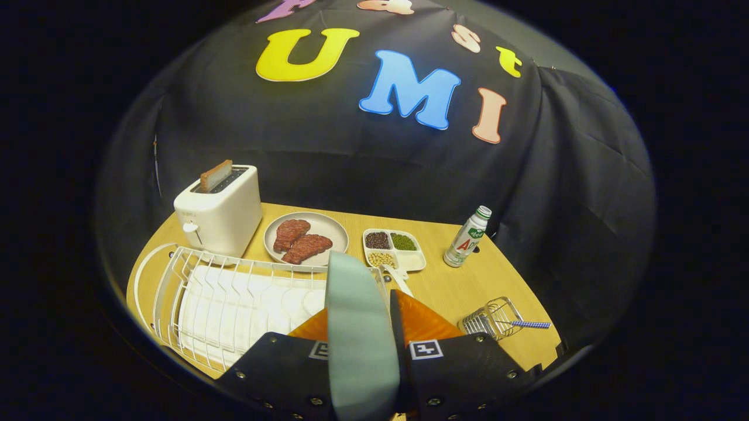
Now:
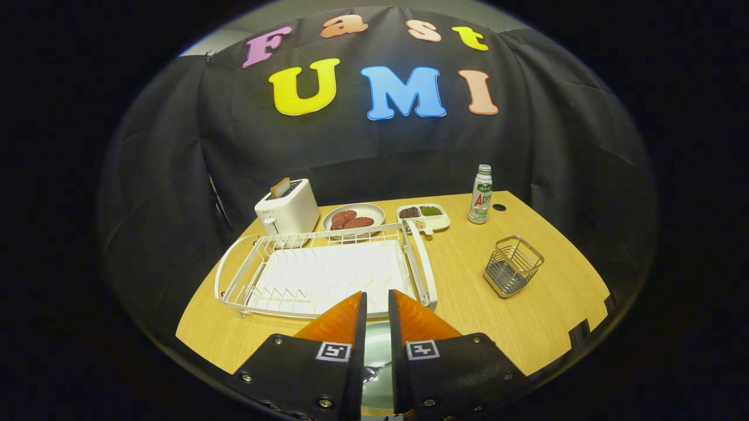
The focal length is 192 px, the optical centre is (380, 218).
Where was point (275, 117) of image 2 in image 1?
[249, 78]
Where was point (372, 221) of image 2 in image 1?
[330, 244]
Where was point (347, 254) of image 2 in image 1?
[292, 293]
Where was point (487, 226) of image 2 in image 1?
[462, 271]
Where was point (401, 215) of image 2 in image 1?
[368, 242]
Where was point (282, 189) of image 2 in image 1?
[217, 177]
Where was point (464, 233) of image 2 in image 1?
[439, 277]
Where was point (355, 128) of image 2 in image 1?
[338, 115]
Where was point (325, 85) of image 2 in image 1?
[325, 55]
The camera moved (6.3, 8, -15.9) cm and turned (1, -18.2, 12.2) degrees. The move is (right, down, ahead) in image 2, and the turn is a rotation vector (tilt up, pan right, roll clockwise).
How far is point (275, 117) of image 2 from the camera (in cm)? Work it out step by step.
In image 1: (249, 78)
Lens distortion: too large to triangulate
Estimated depth ~ 63.1 cm
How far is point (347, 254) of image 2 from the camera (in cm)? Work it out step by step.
In image 1: (292, 293)
Lens distortion: too large to triangulate
Estimated depth ~ 49.7 cm
